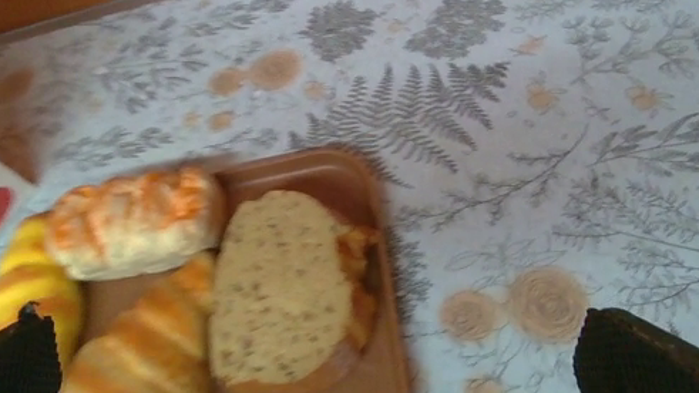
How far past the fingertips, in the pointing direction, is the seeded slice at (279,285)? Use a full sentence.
Projected onto the approach axis, the distance from the fingertips to the seeded slice at (279,285) comes to 0.166 m.
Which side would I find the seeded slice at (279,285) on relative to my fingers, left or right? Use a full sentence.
Compared with the jaws, the seeded slice at (279,285) is off to the left.
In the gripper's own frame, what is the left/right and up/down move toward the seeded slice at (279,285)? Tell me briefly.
It's 0.018 m to the left and 0.127 m down.
